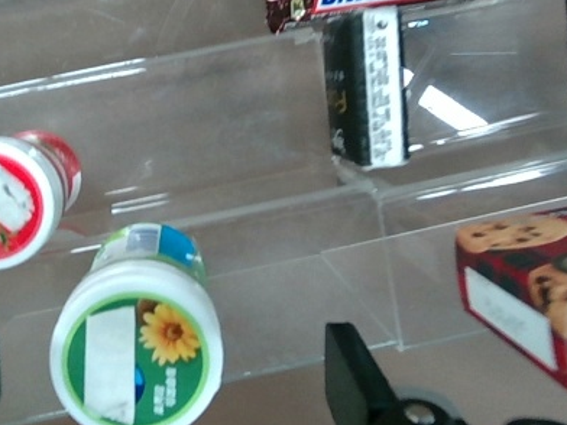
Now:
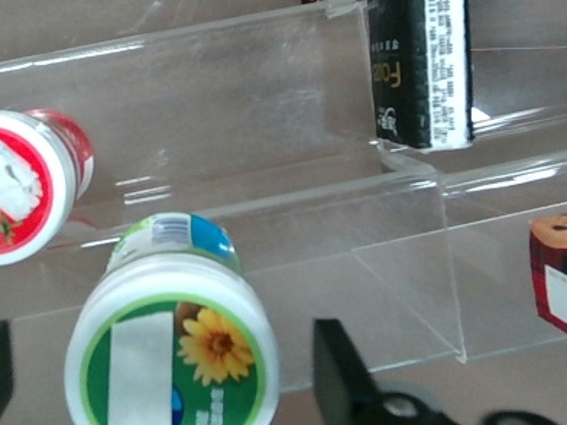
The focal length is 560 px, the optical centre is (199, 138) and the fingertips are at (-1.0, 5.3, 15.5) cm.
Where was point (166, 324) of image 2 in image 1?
[130, 316]
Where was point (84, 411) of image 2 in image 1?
[66, 386]
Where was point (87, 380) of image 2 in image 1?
[67, 362]
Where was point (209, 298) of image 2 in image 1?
[164, 296]
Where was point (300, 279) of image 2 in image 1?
[257, 280]
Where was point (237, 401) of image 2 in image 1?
[187, 377]
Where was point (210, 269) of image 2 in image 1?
[167, 273]
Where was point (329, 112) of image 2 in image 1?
[290, 130]
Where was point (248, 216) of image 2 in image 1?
[213, 225]
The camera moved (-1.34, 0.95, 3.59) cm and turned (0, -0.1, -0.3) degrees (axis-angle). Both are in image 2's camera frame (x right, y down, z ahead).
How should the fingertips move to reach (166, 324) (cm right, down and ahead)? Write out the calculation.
In image 1: (130, 316)
Lens distortion: small
With the camera's turn undone = (130, 316) rotated by (0, 0.1, 0.3) degrees = (130, 316)
Disparity in x = 130 - 166 = -36 px
Pixels from centre = 130 - 199 = -69 px
Depth = (focal length * move right - pixels from centre * move ahead) / disparity = (560 * (-1.34) - (-69) * 3.59) / (-36) = (-750.4 - (-247.71)) / (-36) = -502.69 / (-36) = 14.0 cm
Right of the camera = (x - centre x) * depth / focal length = (166 - 199) * 14.0 / 560 = -0.8 cm
Down from the camera = (y - centre y) * depth / focal length = (324 - 138) * 14.0 / 560 = 4.7 cm
Offset = (right, down, depth) - fingertips = (-0.8, 4.7, 14.0) - (-1.0, 5.3, 15.5) = (0.2, -0.6, -1.5) cm
Between the fingers? yes
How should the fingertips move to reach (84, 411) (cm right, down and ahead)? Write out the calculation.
In image 1: (66, 386)
Lens distortion: small
With the camera's turn undone = (66, 386) rotated by (0, 0.1, 0.3) degrees = (66, 385)
Disparity in y = 385 - 411 = -26 px
Pixels from centre = 385 - 138 = 247 px
Depth = (focal length * move down - pixels from centre * move ahead) / disparity = (560 * 0.95 - 247 * 3.59) / (-26) = (532 - 886.73) / (-26) = -354.73 / (-26) = 13.6 cm
Right of the camera = (x - centre x) * depth / focal length = (84 - 199) * 13.6 / 560 = -2.8 cm
Down from the camera = (y - centre y) * depth / focal length = (411 - 138) * 13.6 / 560 = 6.6 cm
Offset = (right, down, depth) - fingertips = (-2.8, 6.6, 13.6) - (-1.0, 5.3, 15.5) = (-1.8, 1.3, -1.9) cm
Between the fingers? maybe
